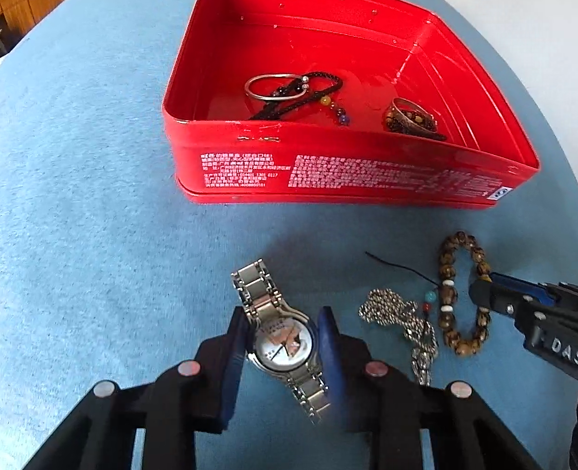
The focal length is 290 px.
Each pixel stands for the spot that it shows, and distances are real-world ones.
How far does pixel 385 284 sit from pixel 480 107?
0.196 m

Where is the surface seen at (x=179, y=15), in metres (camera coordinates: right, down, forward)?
(-0.126, -0.262, 0.244)

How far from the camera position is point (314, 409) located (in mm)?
108

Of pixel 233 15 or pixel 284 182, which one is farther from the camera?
pixel 233 15

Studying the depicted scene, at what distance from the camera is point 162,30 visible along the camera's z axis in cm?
22.7

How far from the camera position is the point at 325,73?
0.727 ft

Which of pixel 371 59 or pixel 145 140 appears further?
pixel 371 59

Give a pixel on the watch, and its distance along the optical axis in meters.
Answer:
(282,346), 0.108 meters

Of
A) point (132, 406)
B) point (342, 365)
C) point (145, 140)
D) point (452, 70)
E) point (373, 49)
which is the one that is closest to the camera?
point (132, 406)

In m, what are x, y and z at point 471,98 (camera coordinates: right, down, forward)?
(0.177, -0.134, 0.211)

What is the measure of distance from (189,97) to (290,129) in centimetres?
8.4

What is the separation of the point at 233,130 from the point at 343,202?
9.1 cm

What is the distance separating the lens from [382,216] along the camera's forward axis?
0.179 metres

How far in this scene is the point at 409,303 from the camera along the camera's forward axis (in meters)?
0.155

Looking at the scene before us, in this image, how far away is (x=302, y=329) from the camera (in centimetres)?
11.0

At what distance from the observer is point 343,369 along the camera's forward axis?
3.09 inches

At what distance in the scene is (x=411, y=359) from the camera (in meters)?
0.145

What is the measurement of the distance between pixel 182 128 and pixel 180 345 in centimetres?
10.2
